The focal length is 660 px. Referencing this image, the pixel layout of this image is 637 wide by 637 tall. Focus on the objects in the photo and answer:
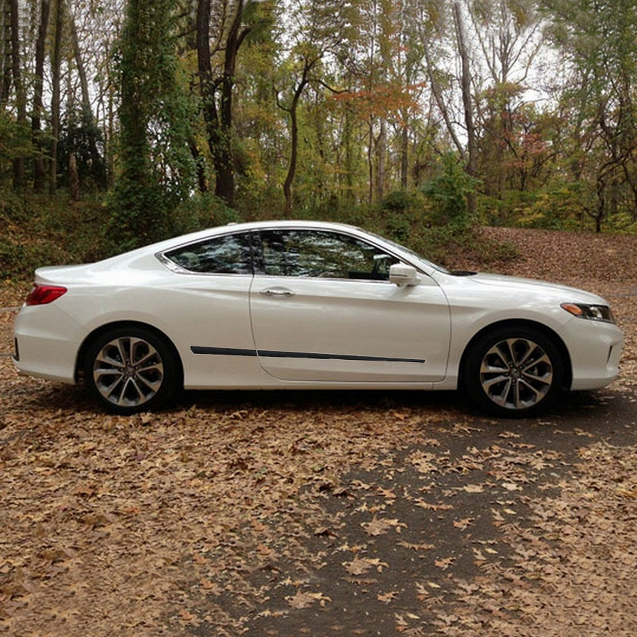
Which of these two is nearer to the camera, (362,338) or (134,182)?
(362,338)

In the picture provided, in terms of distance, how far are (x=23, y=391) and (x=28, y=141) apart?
14.6 m

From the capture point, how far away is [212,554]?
124 inches

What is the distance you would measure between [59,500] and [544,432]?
331cm

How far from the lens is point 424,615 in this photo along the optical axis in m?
2.63

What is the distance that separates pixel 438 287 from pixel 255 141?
27.0 meters

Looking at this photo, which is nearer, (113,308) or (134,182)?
(113,308)

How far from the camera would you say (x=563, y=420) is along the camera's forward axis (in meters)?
5.07

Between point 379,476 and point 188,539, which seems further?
point 379,476

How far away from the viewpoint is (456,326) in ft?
16.7

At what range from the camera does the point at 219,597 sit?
2.79 m

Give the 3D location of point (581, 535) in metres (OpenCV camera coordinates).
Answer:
(1.30, 1.08, 3.25)

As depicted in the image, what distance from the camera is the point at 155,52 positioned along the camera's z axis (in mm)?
14477

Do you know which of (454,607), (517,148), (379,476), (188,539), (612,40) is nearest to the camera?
(454,607)

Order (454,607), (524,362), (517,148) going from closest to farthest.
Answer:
(454,607)
(524,362)
(517,148)

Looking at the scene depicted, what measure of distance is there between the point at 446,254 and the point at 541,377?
565 inches

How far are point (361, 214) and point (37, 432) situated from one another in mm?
17566

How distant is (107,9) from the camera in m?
24.6

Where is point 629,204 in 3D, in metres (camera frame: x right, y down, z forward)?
(11.80, -4.33, 24.83)

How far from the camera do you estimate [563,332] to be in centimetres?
504

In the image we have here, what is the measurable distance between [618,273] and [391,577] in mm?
16616

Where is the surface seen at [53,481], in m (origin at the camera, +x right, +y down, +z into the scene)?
(-1.63, 1.00, 4.04)

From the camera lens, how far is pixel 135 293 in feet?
16.9
